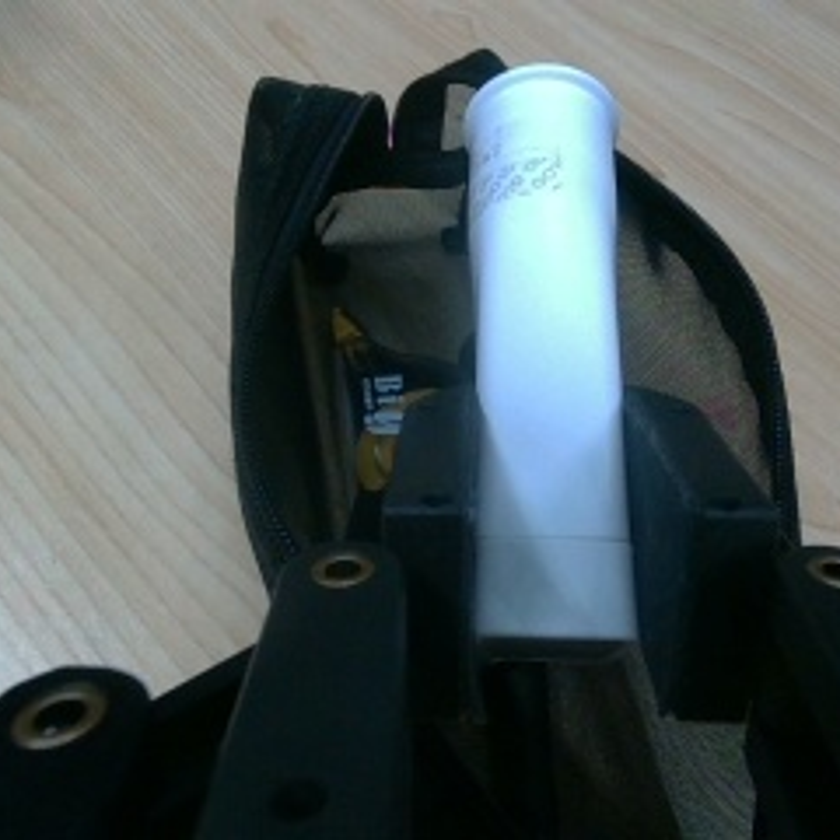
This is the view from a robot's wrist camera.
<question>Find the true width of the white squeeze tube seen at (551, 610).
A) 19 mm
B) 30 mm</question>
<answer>A</answer>
